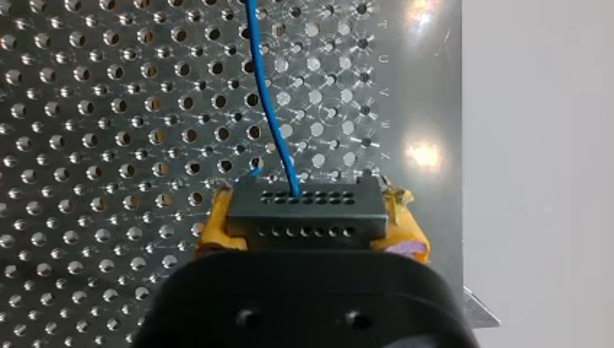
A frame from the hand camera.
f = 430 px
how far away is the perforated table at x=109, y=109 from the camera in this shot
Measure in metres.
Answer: 0.265
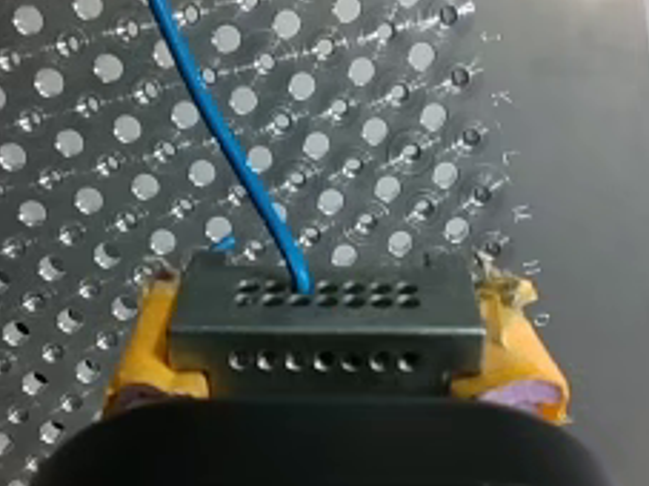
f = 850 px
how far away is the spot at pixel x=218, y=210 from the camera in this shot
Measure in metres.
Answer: 0.294
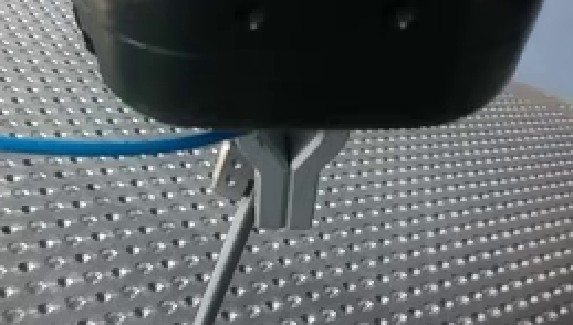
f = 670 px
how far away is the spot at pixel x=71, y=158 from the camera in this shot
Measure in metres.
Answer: 0.402
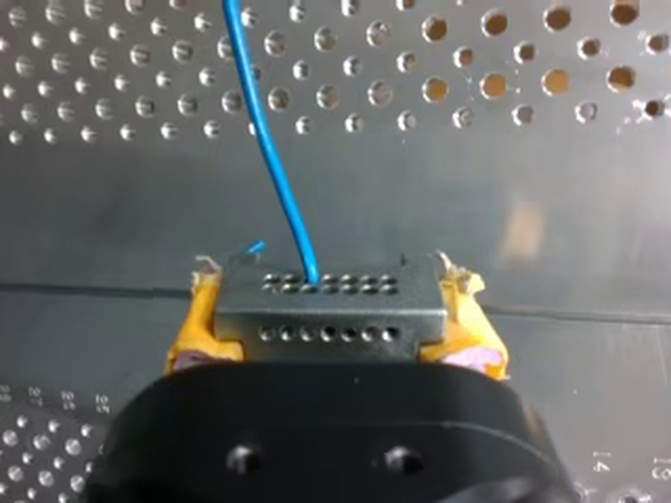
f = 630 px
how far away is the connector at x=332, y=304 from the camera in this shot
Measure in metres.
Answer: 0.116
